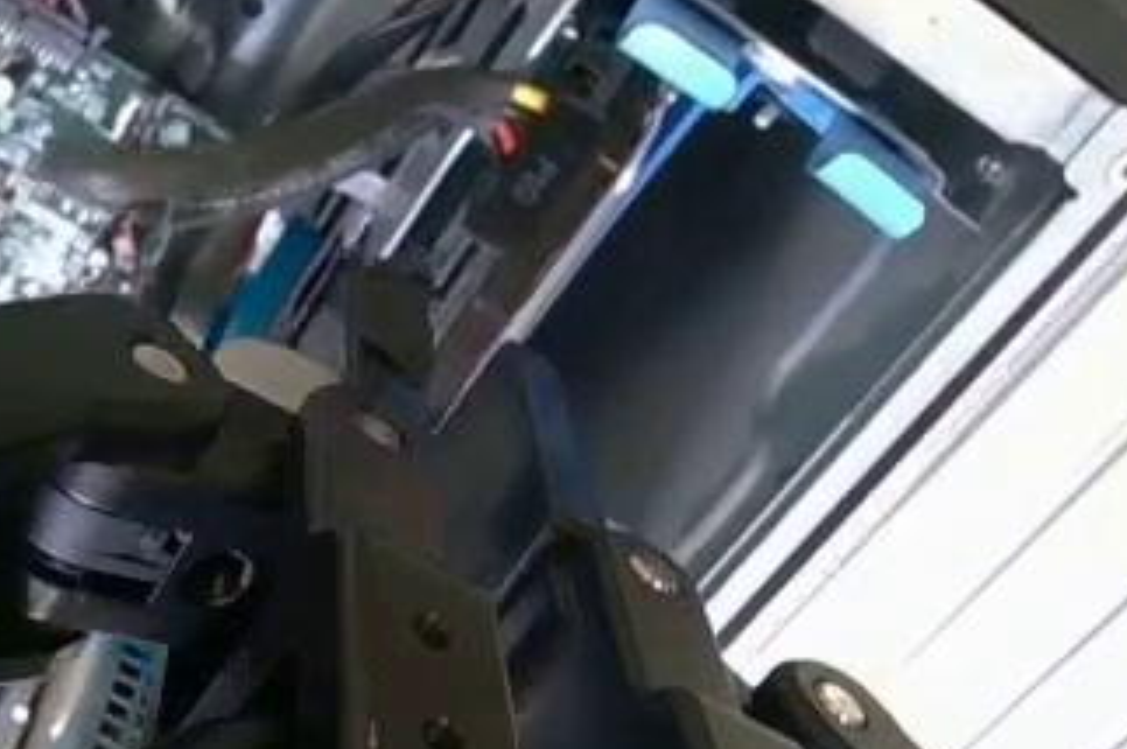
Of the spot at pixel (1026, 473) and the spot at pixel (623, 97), the spot at pixel (1026, 473) is lower.
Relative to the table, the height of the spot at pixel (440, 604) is 10 inches.
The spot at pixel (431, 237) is 5 inches above the table.
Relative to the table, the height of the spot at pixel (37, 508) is 10 inches.
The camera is 13 inches above the table.
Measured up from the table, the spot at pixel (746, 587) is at 6 inches.
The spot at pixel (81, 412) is 10 inches above the table.
